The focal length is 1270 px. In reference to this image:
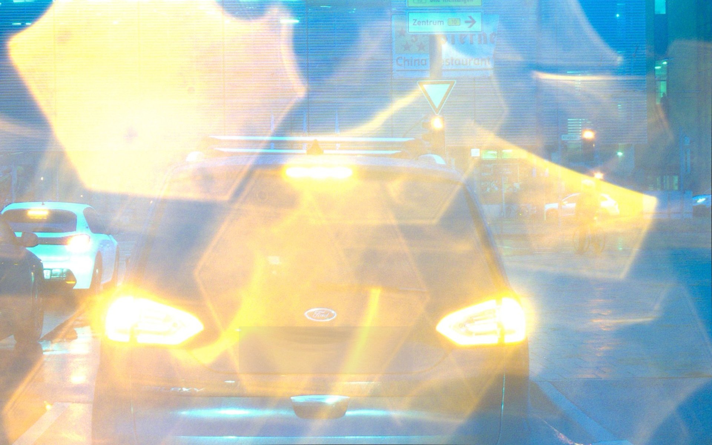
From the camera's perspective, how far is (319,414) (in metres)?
4.63

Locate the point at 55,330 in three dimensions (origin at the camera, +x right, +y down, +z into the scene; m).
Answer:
(-4.14, 1.56, 17.66)

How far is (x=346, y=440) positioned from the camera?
4.66 meters

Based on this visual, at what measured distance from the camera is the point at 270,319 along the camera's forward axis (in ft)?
15.4

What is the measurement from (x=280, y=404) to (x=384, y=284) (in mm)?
590

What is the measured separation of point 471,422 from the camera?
464 centimetres

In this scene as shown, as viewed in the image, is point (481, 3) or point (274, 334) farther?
point (481, 3)

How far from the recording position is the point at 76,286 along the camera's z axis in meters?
17.8

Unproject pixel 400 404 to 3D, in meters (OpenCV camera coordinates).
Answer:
(0.17, 0.68, 4.71)

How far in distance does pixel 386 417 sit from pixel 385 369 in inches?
6.8

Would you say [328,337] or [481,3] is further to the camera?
[481,3]

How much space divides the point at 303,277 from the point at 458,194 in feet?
2.19

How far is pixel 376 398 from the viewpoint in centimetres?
466

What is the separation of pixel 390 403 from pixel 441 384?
20 centimetres

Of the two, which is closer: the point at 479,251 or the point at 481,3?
the point at 479,251

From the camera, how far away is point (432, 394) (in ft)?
15.4

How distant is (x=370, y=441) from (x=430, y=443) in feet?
0.76

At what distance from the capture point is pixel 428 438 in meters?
4.66

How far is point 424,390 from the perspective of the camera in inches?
191

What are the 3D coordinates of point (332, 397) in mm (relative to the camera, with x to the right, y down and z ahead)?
(-79, 660, 4704)

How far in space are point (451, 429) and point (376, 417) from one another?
0.31 metres
